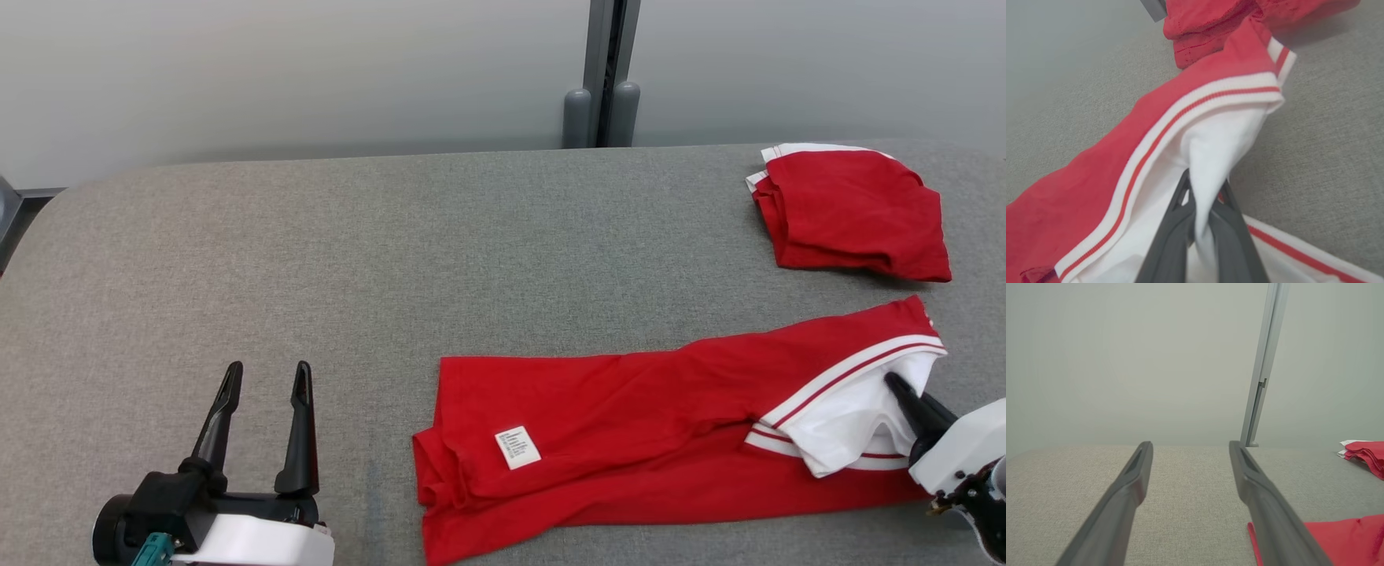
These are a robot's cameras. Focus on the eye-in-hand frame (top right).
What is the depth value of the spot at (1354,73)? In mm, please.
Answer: 152 mm, roughly.
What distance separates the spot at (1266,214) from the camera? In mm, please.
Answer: About 136 mm from the camera.
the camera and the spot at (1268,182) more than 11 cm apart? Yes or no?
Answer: Yes
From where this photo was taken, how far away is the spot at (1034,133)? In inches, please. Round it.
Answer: Roughly 13 in.
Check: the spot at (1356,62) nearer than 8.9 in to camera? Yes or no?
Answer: Yes
